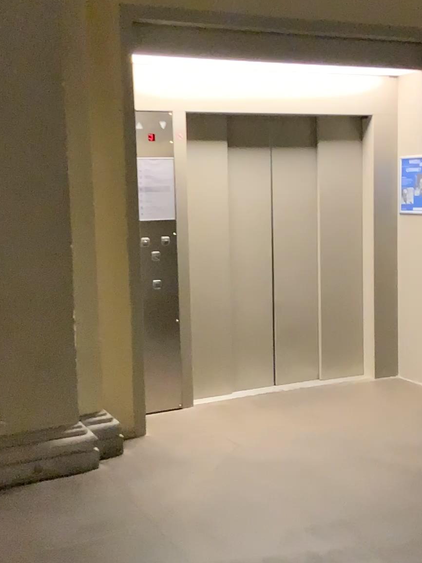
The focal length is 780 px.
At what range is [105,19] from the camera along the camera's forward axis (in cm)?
475

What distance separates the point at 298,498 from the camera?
12.8 feet

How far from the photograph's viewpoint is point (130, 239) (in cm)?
487

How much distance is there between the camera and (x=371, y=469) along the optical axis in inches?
168

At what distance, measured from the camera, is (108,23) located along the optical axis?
15.6ft

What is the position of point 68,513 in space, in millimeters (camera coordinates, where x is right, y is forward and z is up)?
(-694, 3826, -1127)

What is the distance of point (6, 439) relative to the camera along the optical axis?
431 centimetres

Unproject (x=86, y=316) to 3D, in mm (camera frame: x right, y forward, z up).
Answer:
(-741, 4662, -204)

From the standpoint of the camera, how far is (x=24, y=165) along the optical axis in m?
4.21

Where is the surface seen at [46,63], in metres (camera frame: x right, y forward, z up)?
(-0.90, 4.23, 1.19)

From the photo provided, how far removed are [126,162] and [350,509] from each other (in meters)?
2.42

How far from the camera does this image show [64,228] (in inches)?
171

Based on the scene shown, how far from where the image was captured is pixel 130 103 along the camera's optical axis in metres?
4.86
